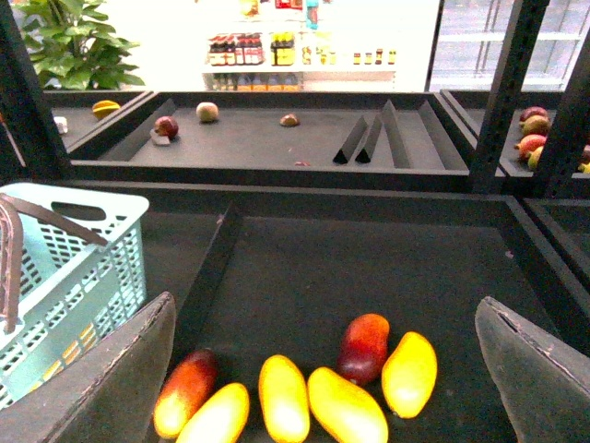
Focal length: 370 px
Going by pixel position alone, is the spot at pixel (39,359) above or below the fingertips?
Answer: below
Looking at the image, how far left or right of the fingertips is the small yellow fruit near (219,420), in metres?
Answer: left 0.097 metres
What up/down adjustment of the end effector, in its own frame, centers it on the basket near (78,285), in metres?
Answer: down 0.214 metres
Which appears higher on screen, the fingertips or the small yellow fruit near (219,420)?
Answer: the fingertips
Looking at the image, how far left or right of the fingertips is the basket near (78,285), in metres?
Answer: left 0.271 metres
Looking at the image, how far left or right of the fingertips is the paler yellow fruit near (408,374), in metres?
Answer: right 0.138 metres
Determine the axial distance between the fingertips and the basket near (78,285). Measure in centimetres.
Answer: around 27.0 centimetres
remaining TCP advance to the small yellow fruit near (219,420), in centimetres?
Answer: around 18.0 centimetres
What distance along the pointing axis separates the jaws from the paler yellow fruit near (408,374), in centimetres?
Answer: around 23.8 centimetres
